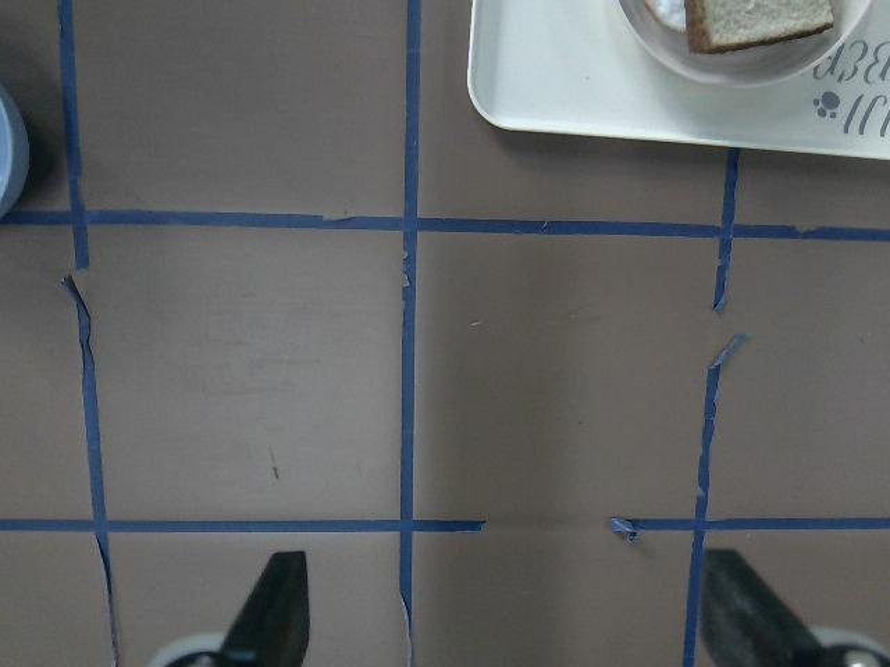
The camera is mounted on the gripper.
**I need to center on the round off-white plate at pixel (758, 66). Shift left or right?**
right

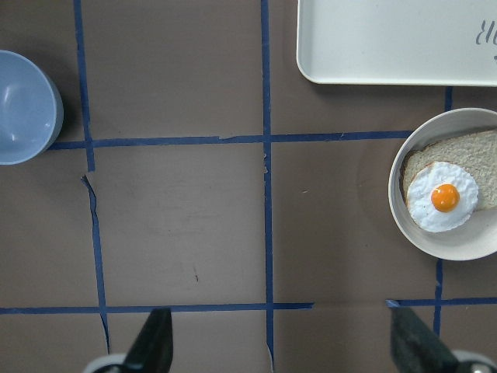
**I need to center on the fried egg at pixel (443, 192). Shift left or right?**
right

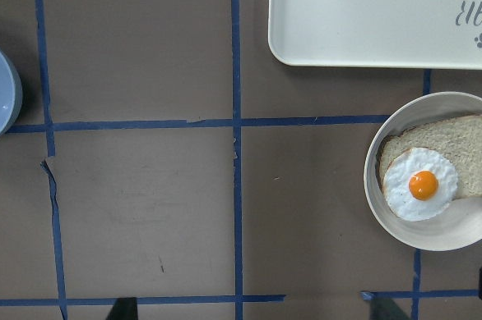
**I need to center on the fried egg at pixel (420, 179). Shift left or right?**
right

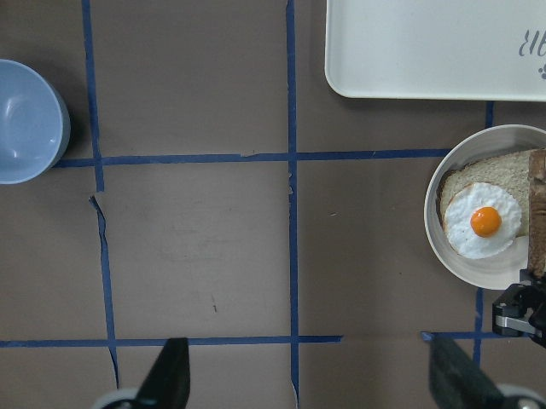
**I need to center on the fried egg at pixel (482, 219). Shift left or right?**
right

